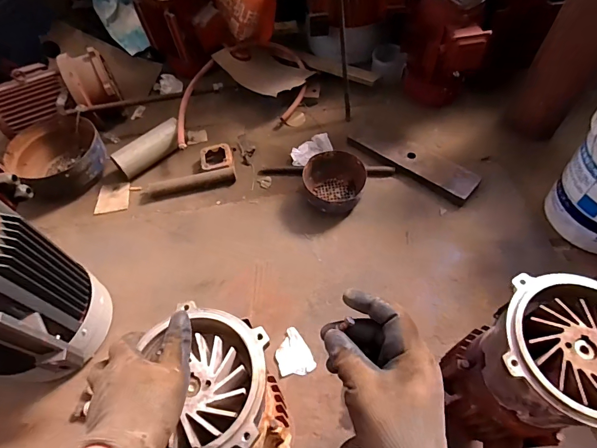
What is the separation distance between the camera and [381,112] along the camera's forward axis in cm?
135.1

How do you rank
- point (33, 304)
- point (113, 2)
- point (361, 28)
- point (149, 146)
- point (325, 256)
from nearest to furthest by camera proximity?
point (33, 304)
point (325, 256)
point (149, 146)
point (361, 28)
point (113, 2)

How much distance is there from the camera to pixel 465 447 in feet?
2.354

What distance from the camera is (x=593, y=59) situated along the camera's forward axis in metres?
1.051

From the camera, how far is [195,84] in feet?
4.231

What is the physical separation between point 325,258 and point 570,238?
67.2 cm

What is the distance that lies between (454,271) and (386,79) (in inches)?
30.53

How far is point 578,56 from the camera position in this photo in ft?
3.441

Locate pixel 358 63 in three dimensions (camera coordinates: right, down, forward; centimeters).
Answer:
(22.1, -59.4, 137.7)

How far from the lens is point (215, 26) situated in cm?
131.5

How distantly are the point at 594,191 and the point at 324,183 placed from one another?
0.668 m

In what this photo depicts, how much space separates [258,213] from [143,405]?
0.788 m

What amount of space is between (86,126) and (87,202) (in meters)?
0.271

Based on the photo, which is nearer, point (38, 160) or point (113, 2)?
point (38, 160)

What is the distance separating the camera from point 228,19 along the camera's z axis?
1323 millimetres

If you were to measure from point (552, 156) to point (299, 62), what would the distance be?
93.7 centimetres

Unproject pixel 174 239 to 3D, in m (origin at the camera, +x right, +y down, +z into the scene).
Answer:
(-0.348, 0.045, 1.045)

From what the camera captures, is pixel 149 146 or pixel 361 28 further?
pixel 361 28

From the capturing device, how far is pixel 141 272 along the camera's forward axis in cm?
97.6

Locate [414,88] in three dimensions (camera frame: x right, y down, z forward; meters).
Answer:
(0.404, -0.472, 1.296)

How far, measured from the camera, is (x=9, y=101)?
1.162 metres

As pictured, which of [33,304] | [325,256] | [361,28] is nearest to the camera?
[33,304]

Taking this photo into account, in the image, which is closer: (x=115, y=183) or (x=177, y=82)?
(x=115, y=183)
